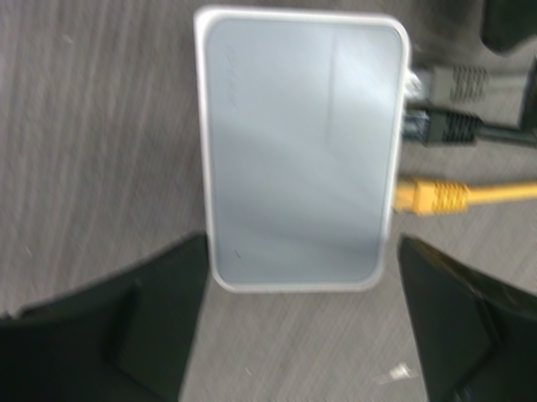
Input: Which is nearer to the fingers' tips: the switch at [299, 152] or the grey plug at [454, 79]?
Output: The switch
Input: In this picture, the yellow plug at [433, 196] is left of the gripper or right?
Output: Right
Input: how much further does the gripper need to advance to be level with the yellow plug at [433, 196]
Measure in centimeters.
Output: 1.4 centimeters
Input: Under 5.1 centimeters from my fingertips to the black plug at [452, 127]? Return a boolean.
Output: False
